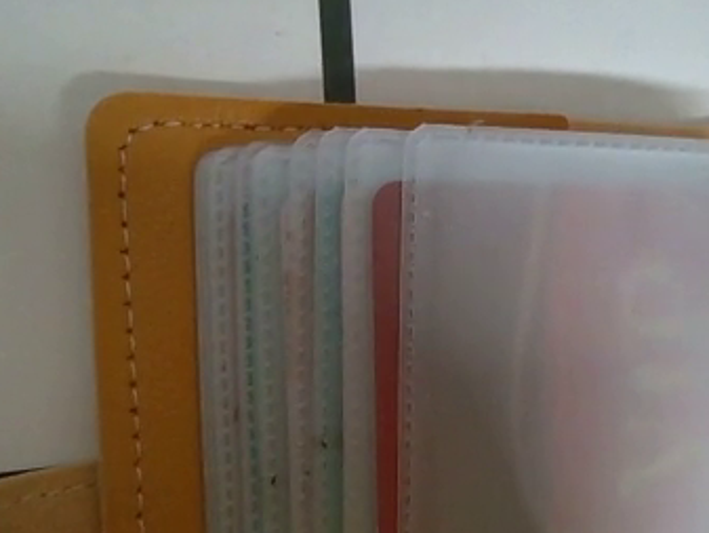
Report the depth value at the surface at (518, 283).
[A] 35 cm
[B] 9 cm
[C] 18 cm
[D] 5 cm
[B]
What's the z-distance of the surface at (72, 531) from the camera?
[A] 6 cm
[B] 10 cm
[B]
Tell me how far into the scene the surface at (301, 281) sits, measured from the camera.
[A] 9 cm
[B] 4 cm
[A]
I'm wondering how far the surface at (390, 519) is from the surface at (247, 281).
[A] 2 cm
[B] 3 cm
[B]
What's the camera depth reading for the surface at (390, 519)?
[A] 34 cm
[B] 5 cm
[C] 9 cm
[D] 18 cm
[C]
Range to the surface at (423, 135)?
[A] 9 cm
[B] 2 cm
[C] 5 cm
[A]
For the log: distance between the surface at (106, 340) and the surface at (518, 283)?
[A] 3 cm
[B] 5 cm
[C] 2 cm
[B]
